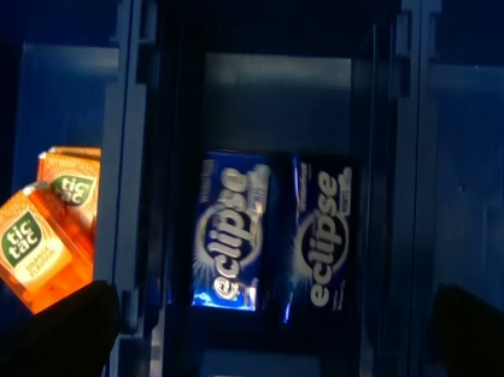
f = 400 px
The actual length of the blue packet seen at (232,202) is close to 2.9 in.
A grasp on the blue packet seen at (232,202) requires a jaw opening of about 1.3 in.
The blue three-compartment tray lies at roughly 8.5 in from the camera.
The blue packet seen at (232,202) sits 7.4 in from the camera.
